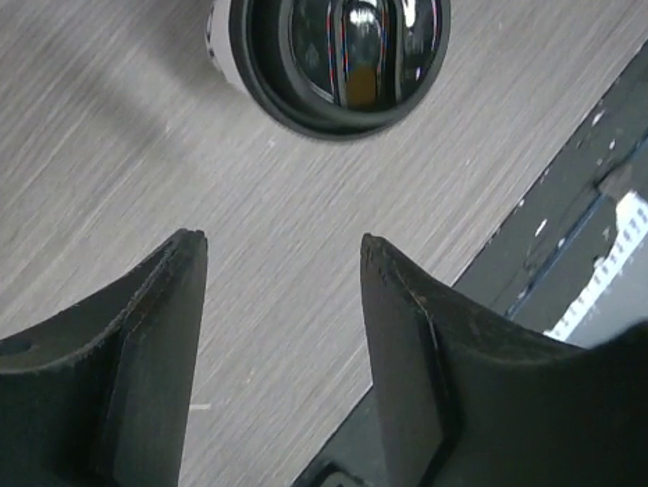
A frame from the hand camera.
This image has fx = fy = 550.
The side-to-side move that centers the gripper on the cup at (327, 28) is 0.6 inches right.
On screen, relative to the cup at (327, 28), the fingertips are lower.
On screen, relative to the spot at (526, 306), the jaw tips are higher.
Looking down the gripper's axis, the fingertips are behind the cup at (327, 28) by 3.0 inches.
